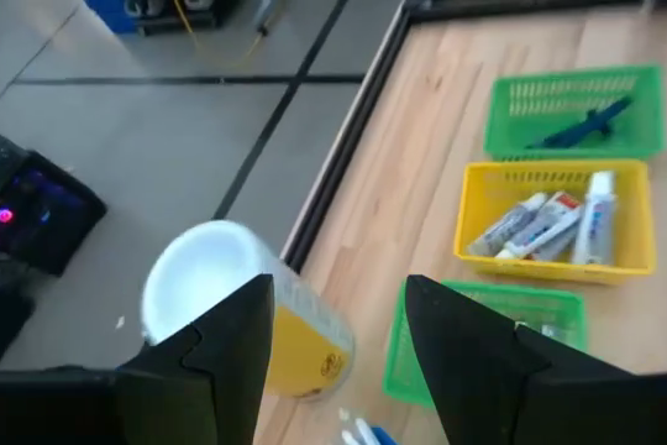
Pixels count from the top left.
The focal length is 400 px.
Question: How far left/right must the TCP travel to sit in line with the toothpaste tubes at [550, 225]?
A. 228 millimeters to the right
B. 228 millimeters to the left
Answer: A

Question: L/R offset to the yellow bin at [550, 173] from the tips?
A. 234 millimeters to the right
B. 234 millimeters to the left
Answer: A

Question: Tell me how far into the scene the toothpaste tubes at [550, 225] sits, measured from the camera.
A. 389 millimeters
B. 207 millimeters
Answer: A

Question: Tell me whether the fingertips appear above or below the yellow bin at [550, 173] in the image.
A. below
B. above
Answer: A

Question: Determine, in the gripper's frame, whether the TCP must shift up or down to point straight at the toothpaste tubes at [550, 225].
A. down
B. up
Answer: A

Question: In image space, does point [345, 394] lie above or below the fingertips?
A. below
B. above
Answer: A

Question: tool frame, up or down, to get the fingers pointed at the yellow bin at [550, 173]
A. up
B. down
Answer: B

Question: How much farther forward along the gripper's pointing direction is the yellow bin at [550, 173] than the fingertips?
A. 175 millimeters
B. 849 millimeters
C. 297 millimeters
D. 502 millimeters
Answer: C

